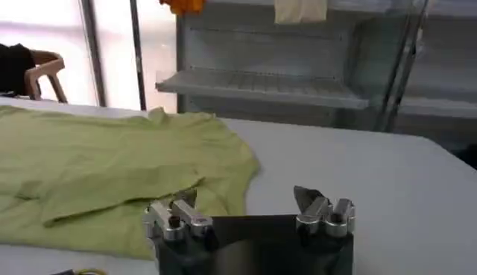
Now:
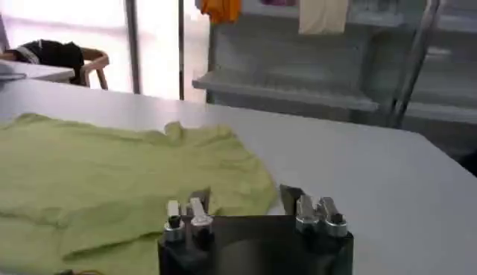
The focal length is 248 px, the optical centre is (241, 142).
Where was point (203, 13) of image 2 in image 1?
[161, 2]
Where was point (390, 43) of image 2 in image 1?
[376, 32]
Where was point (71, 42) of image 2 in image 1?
[19, 45]
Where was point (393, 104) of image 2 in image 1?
[384, 102]
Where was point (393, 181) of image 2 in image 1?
[420, 228]
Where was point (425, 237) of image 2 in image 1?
out of view
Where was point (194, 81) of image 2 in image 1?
[158, 84]
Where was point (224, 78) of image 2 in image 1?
[194, 79]
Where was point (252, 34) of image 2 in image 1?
[224, 28]
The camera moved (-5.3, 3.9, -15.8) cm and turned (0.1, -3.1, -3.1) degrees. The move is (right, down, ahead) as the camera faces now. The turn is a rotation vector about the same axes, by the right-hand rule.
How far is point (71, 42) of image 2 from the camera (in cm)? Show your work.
Same point in image 1: (19, 45)
Lens distortion: small
With the camera's turn undone = (19, 45) rotated by (-0.1, 3.1, 3.1) degrees = (47, 39)
Disparity in x = 47 − 71 = -24 px
Pixels from centre = 47 − 241 = -194 px
Depth = (focal length × move right − pixels from centre × move ahead) ÷ disparity = (248 × (-5.3) − (-194) × (-15.8)) ÷ (-24) = (-1314.4 − 3065.2) ÷ (-24) = -4379.6 ÷ (-24) = 182.5 cm
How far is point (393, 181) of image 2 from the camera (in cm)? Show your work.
Same point in image 1: (420, 228)
Lens distortion: small
With the camera's turn undone = (420, 228) rotated by (-0.1, 3.1, 3.1) degrees = (436, 242)
Disparity in y = 242 − 181 = 61 px
Pixels from centre = 242 − 142 = 100 px
Depth = (focal length × move down − pixels from centre × move ahead) ÷ disparity = (248 × 3.9 − 100 × (-15.8)) ÷ 61 = (967.2 − (-1580)) ÷ 61 = 2547.2 ÷ 61 = 41.8 cm
